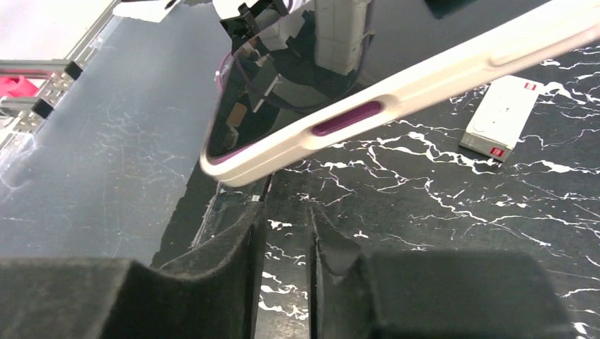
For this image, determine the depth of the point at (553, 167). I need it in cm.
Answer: That's 35.9 centimeters.
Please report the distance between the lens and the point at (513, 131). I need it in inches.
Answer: Close to 14.0 inches.
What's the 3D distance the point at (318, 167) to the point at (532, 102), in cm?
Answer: Roughly 27.3 centimeters in a straight line.
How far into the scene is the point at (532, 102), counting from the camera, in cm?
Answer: Approximately 36.9 centimeters.
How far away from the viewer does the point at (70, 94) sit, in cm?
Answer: The point at (70, 94) sits about 63.0 centimeters away.
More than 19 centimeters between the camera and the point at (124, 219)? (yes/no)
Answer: yes
